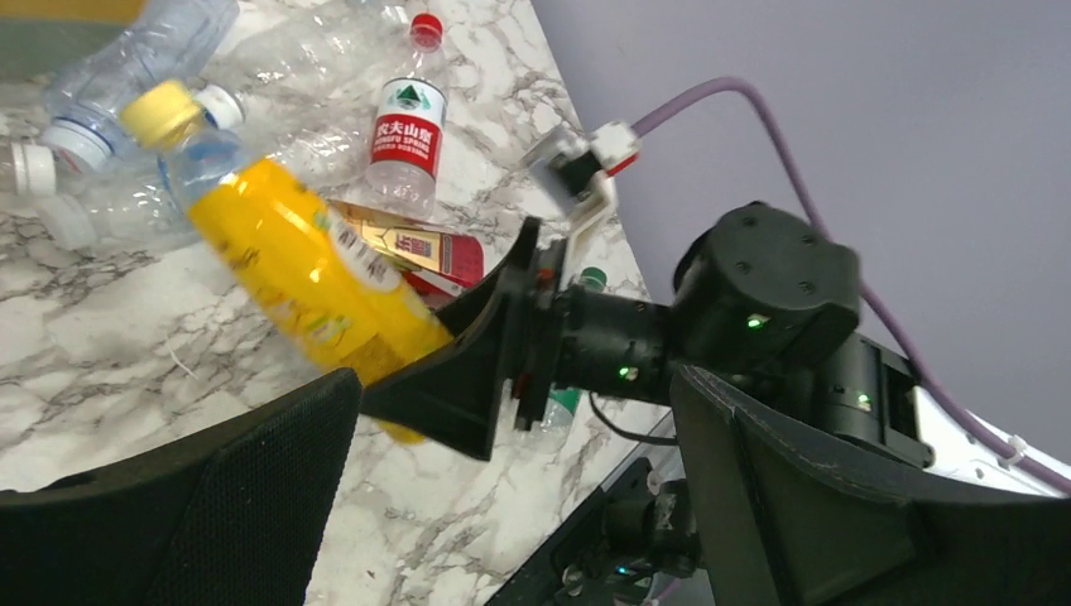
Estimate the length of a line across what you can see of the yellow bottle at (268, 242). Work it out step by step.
Actual size ~ 5.4 cm
Edges: (236, 275), (315, 196)
Apparent size = sqrt((315 - 236)**2 + (275 - 196)**2) = 112 px
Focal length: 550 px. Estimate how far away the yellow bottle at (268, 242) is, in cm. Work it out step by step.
Depth = focal length * actual size / apparent size = 550 * 5.4 / 112 = 26.5 cm
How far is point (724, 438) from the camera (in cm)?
11.0
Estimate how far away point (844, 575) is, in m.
0.069
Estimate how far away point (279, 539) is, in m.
0.103
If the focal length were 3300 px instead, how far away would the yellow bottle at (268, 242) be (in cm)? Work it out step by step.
Depth = focal length * actual size / apparent size = 3300 * 5.4 / 112 = 159.1 cm
